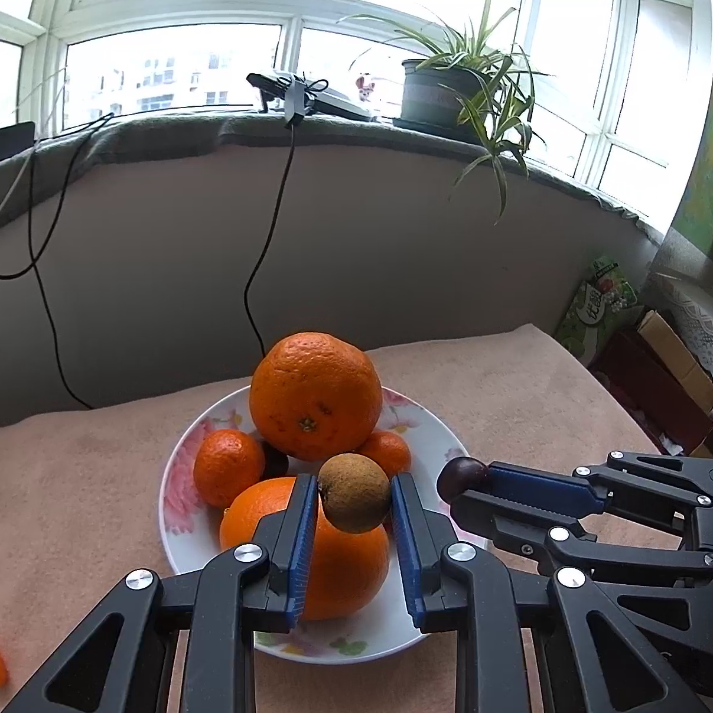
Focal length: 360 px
[request] What's the range from the camera to the big orange at (313, 388)? [inches]
[reply] around 7.0 inches
[request] Between the small brown fruit at (353, 484) and the floral plate, which is at greater depth?
[reply] the floral plate
[request] For the log: distance between the big orange at (313, 388) and the floral plate at (379, 631)? [inches]
[reply] around 4.8 inches
[request] The big orange at (313, 388) width? [inches]
[reply] around 2.8 inches
